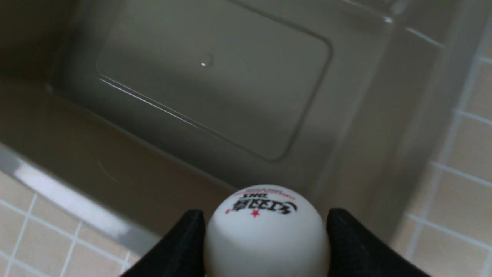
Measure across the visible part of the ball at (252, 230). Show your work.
Real size ≈ 3.5 cm
Edges: (206, 230), (325, 230)
Apparent size = 325 − 206 = 119 px
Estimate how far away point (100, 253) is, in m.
0.279
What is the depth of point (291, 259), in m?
0.090
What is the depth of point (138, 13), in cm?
28.6
